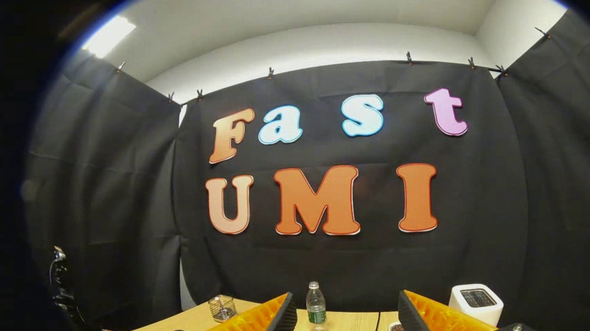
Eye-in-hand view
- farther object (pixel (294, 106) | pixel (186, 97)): Pixel (186, 97).
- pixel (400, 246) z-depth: 26.3 in.
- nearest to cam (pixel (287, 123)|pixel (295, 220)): Pixel (295, 220).
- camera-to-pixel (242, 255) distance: 35.3 in.
